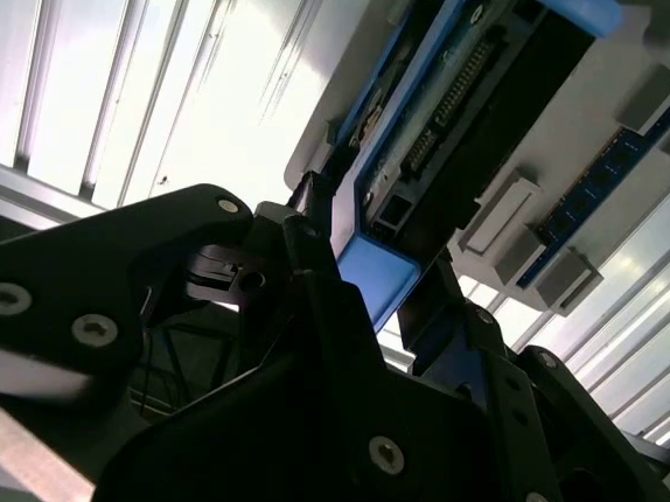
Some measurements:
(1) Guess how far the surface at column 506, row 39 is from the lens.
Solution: 10.2cm
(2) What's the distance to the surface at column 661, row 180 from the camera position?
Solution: 27.4cm
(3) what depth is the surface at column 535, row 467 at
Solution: 7.2cm
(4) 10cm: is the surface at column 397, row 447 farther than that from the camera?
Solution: no
